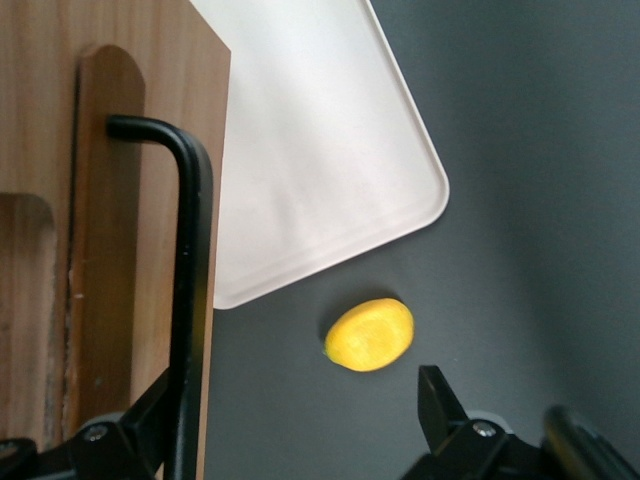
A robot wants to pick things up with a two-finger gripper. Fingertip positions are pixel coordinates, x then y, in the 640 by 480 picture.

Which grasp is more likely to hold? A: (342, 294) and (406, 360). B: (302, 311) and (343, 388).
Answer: A

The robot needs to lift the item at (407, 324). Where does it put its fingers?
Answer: [[346, 292], [383, 372]]

